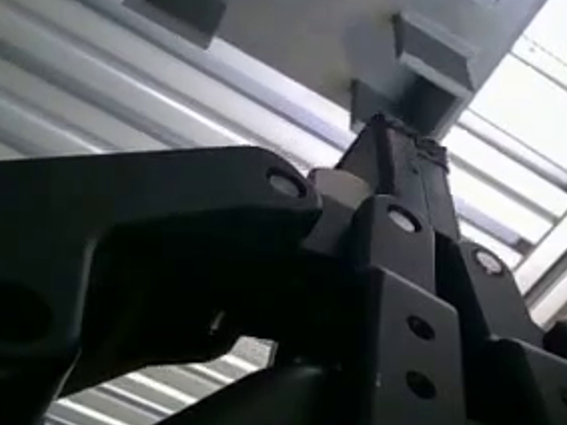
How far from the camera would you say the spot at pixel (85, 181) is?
9.2 cm
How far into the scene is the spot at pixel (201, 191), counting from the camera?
9.7 cm
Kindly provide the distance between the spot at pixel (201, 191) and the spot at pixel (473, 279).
4.5 cm
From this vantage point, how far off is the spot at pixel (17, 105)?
35.6 cm
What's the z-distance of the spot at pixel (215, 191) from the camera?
9.8 cm
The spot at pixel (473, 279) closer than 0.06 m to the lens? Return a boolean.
false
